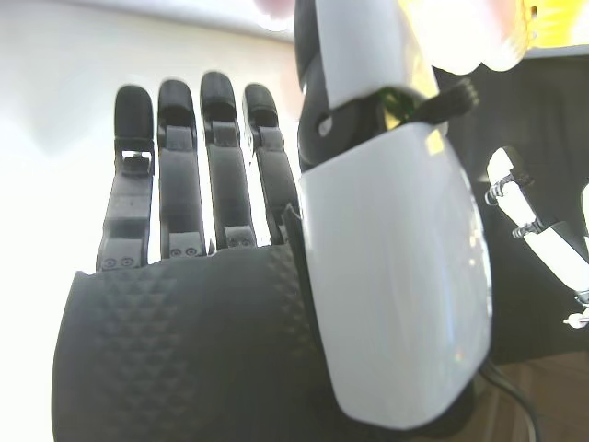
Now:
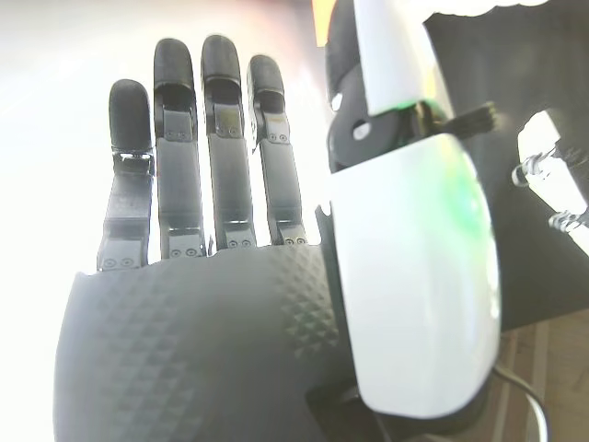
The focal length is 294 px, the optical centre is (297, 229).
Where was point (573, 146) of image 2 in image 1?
[523, 172]
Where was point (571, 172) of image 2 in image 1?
[522, 192]
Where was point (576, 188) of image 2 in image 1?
[525, 203]
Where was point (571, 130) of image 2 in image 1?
[523, 162]
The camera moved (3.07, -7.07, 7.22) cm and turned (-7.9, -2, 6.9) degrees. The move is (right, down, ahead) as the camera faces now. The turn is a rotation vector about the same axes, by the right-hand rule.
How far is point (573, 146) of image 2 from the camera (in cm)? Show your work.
Match in image 1: (523, 172)
Lens distortion: too large to triangulate
Depth ≈ 23.0 cm
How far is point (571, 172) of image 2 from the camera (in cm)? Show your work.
Match in image 1: (522, 192)
Lens distortion: too large to triangulate
Depth ≈ 23.2 cm
